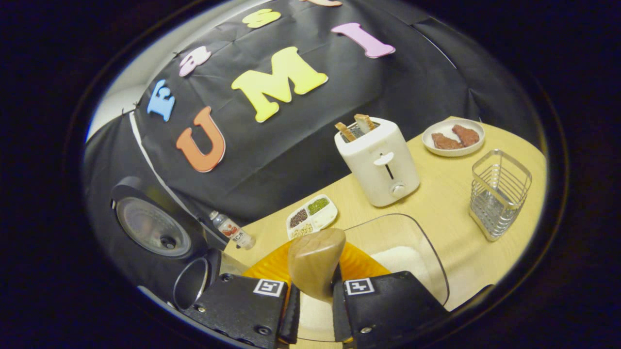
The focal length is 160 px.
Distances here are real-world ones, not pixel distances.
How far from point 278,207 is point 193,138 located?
0.613 m

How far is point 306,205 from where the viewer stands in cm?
51.0

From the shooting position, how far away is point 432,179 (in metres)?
0.284

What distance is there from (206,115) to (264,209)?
0.625 metres

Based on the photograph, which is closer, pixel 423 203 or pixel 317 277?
pixel 317 277

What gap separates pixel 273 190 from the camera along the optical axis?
71.4 centimetres

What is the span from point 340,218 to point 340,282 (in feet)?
1.029

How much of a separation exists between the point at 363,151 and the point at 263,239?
1.474ft

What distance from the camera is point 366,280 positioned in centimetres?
6.4

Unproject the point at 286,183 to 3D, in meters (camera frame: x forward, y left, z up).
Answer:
(0.701, 0.121, -0.029)

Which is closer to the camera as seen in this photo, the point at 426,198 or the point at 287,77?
the point at 426,198

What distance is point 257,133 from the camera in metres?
0.630

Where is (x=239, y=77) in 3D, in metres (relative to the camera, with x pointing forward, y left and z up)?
(0.525, 0.344, 0.534)

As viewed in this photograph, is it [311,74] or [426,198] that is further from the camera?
[311,74]

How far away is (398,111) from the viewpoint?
1.757 feet

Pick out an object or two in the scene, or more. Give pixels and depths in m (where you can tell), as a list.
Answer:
- small bottle (233,231): 0.454 m
- wooden spoon (315,261): 0.072 m
- wire chopstick holder (497,194)
- rice cooker (145,228)
- clear rice container (412,257)
- toaster (381,162): 0.258 m

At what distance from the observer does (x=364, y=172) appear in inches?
11.44

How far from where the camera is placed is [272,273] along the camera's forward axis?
8.2cm
